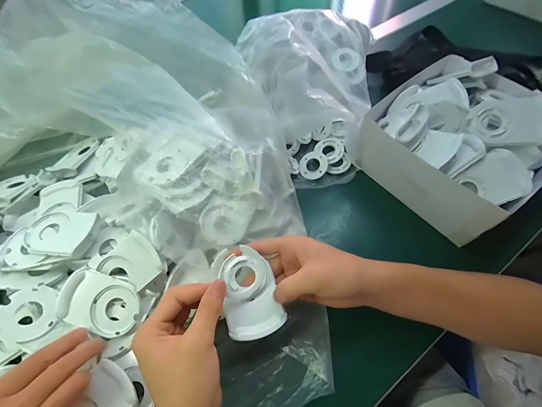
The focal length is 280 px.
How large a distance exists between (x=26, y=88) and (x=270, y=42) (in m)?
0.409

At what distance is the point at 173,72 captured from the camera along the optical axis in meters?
0.445

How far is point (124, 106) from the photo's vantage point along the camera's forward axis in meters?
0.344

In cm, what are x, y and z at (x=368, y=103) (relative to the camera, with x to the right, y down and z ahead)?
(15.4, -15.9, 43.8)

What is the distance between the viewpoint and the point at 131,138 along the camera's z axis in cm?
33.8

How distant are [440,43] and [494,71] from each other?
0.848ft

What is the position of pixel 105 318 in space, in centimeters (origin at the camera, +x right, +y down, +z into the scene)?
(-17.8, 12.4, 29.6)

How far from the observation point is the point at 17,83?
44.8 cm

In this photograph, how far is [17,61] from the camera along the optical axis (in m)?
0.440

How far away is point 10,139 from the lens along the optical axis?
413 mm

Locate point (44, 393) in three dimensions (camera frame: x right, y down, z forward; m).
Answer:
(-0.182, 0.153, 0.222)

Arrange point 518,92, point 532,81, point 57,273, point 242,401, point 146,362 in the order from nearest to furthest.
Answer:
point 146,362, point 242,401, point 57,273, point 518,92, point 532,81

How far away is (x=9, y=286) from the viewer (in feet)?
0.999

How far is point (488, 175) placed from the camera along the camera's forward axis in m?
0.323

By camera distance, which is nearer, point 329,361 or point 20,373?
point 20,373

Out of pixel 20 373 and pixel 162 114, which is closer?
pixel 20 373

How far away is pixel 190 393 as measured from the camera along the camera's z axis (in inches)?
8.12

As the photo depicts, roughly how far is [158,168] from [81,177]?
0.157m

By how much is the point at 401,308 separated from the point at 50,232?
40.8cm

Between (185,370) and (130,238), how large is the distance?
0.156 m

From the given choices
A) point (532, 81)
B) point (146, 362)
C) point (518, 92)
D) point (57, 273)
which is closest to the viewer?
point (146, 362)

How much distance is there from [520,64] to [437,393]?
0.541 m

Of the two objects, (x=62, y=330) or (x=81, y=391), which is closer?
(x=81, y=391)
